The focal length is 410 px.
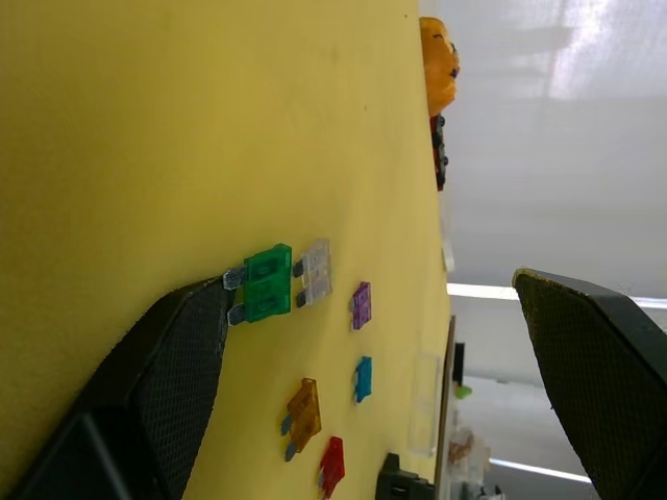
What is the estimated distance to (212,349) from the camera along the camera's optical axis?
0.275ft

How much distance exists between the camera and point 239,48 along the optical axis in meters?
0.099

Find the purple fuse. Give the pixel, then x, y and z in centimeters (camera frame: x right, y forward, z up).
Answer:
(360, 306), at (1.5, 18.9, -2.8)

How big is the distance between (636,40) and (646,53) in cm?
3.6

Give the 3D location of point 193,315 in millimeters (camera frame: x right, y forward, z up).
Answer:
(-25, 75, -13)

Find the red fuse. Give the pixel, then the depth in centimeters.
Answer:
(332, 465), 15.9 centimeters

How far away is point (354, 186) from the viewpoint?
18.5 centimetres

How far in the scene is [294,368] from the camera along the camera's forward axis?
13.0 cm

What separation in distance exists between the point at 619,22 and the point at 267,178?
0.873 metres

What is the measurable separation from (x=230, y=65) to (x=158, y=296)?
0.186ft

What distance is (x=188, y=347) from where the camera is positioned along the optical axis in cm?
7.3

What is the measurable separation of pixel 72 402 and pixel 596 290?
0.092 m

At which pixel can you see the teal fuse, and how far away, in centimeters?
(362,377), 20.1 centimeters

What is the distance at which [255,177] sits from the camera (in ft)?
0.354

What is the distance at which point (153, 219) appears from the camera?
0.076m

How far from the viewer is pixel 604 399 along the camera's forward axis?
2.56 inches

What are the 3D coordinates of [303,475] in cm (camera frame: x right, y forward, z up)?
(-0.8, 13.9, -8.0)

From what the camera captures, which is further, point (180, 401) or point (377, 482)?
point (377, 482)

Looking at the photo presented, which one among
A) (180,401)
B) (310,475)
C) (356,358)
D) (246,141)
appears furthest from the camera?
(356,358)

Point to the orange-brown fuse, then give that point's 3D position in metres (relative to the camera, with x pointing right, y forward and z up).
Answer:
(302, 414), at (-0.008, 0.131, -0.054)

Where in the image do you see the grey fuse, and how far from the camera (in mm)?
[314, 270], 137 mm

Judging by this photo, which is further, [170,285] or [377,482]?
[377,482]

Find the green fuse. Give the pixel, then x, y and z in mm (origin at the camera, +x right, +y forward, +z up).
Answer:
[269,282], at (-14, 102, -9)
